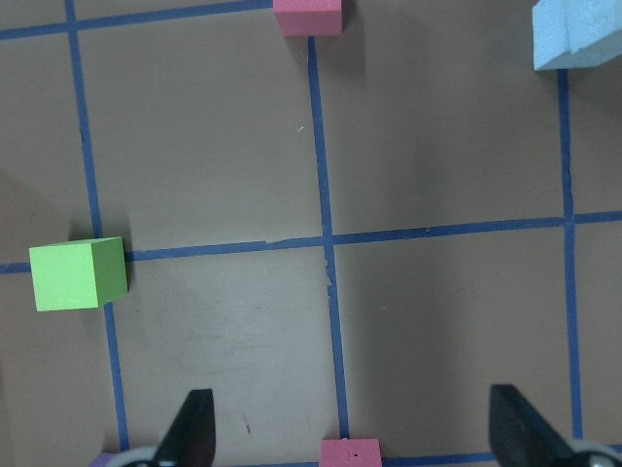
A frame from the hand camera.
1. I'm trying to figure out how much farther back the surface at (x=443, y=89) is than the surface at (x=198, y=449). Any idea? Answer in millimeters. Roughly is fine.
About 317 mm.
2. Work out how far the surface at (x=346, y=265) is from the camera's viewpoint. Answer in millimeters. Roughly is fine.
Roughly 463 mm from the viewpoint.
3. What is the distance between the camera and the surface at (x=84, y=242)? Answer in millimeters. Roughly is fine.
The camera is 432 mm from the surface at (x=84, y=242).
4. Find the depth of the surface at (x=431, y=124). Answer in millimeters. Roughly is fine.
Depth: 447 mm.
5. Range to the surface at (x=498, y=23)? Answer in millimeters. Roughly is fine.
Its depth is about 436 mm.
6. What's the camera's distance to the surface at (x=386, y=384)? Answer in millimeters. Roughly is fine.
It's about 471 mm away.
